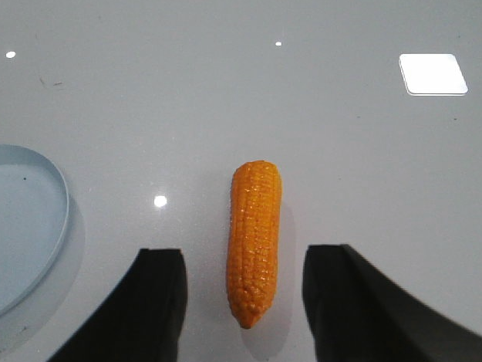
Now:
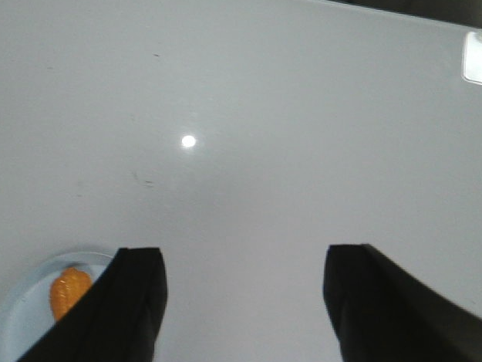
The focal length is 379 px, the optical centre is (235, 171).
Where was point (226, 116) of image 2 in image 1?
[137, 18]
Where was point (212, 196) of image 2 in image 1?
[129, 81]
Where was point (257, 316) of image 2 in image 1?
[196, 173]
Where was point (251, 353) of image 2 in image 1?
[192, 210]
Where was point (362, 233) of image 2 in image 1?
[301, 81]
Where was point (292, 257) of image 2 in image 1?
[228, 114]
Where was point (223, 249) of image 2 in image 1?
[146, 123]
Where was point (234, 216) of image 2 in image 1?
[156, 93]
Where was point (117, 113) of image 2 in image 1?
[17, 35]
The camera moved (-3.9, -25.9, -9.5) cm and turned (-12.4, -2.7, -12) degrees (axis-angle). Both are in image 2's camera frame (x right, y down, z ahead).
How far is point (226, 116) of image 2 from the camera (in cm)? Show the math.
In image 1: (137, 18)
Lens distortion: small
With the camera's turn undone = (137, 18) rotated by (12.4, 2.7, 12) degrees = (192, -104)
Shift in y = -104 − 116 = -220 px
Pixels from centre = -104 − 171 = -275 px
Depth = (focal length × move down − pixels from centre × move ahead) ÷ shift = (379 × (-25.9) − (-275) × (-9.5)) ÷ (-220) = (-9816.1 − 2612.5) ÷ (-220) = -12428.6 ÷ (-220) = 56.5 cm
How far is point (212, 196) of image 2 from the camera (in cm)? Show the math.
In image 1: (129, 81)
Lens distortion: small
With the camera's turn undone = (129, 81) rotated by (12.4, 2.7, 12) degrees = (171, -30)
Shift in y = -30 − 196 = -226 px
Pixels from centre = -30 − 171 = -201 px
Depth = (focal length × move down − pixels from centre × move ahead) ÷ shift = (379 × (-25.9) − (-201) × (-9.5)) ÷ (-226) = (-9816.1 − 1909.5) ÷ (-226) = -11725.6 ÷ (-226) = 51.9 cm
